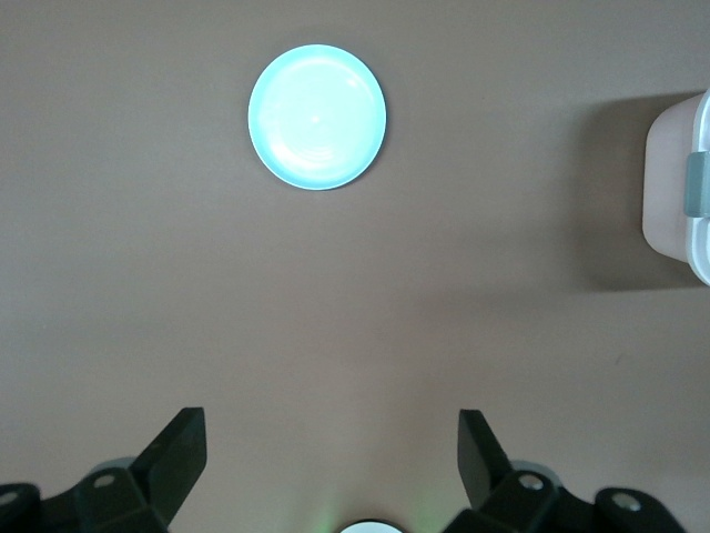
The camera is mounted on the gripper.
Input: Verify: width of the light blue plate at x=316, y=104 > 0.09 metres?
Output: Yes
Input: How far is the light blue plate at x=316, y=104 from where the picture was taken? I need it in m. Leave out the unit.
Output: 0.578
